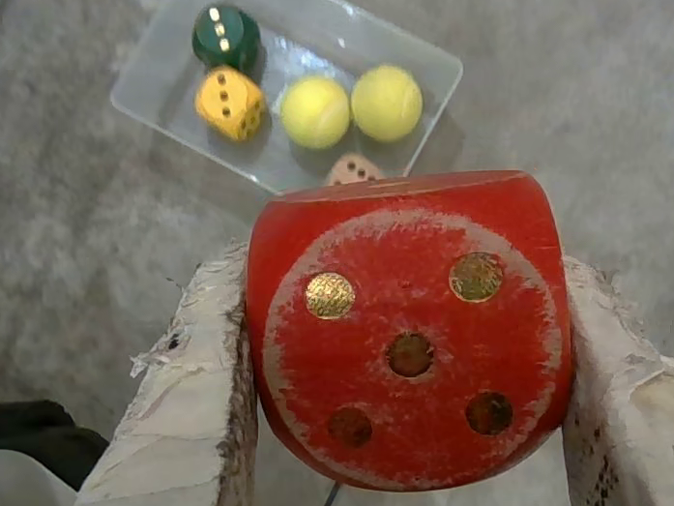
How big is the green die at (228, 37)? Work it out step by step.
Actual size ≈ 6.1 cm
Opposite edges: (194, 31), (260, 43)
Size in pixels = sqrt((260 - 194)^2 + (43 - 31)^2) = 67 px
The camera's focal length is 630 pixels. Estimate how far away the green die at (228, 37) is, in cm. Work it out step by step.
Distance = focal length * actual size / size in pixels = 630 * 6.1 / 67 = 57.4 cm
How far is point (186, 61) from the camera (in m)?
0.620
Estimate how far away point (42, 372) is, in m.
0.624
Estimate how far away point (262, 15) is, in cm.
61.5
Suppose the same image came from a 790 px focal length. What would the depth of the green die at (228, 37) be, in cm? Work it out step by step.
Distance = focal length * actual size / size in pixels = 790 * 6.1 / 67 = 71.9 cm
